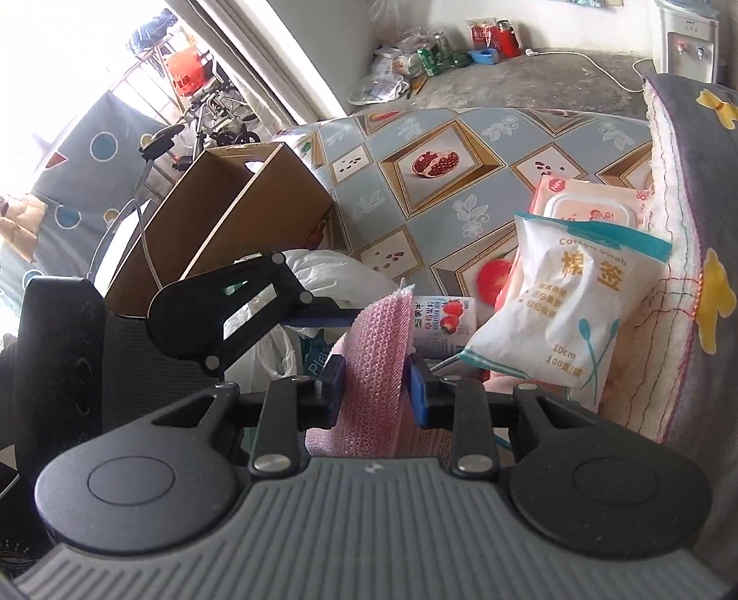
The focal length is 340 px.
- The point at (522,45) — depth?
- I'd say 128.8 centimetres.
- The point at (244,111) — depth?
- I'd say 180.2 centimetres.
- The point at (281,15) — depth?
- I'd say 115.7 centimetres.
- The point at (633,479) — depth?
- I'd say 4.3 centimetres.
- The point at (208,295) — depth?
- I'd say 19.3 centimetres.
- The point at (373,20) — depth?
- I'd say 140.3 centimetres.
